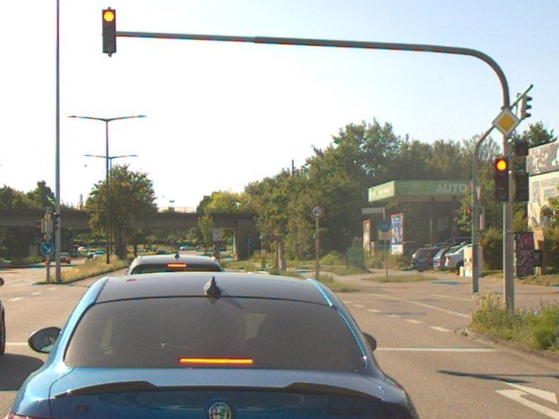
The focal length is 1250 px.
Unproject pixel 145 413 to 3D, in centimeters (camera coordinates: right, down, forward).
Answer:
(-49, 71, 452)

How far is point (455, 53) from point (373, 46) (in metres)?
1.63

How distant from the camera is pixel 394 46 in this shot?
2505 centimetres

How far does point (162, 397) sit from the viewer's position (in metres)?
4.52

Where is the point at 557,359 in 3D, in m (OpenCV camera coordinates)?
(4.10, 2.13, 18.77)

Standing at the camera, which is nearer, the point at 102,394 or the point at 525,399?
the point at 102,394

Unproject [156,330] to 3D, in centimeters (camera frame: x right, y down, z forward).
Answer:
(-46, 43, 470)

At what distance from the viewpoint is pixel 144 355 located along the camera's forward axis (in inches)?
190

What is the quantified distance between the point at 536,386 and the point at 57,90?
158 ft

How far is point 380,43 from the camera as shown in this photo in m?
25.0

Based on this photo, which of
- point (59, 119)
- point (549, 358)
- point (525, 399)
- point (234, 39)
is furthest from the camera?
point (59, 119)

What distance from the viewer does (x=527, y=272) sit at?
56498mm

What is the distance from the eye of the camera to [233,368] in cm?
479

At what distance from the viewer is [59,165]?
61.0 metres

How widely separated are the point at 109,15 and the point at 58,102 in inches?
1477

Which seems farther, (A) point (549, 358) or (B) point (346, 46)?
(B) point (346, 46)

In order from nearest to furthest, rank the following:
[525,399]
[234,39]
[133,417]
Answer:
[133,417] < [525,399] < [234,39]

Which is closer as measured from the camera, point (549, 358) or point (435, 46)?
point (549, 358)

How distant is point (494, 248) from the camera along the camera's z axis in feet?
208

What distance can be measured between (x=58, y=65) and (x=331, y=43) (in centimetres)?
3827

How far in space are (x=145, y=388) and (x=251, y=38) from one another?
2061 cm

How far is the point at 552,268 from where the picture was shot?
5608cm

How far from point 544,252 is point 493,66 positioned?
32.4 meters
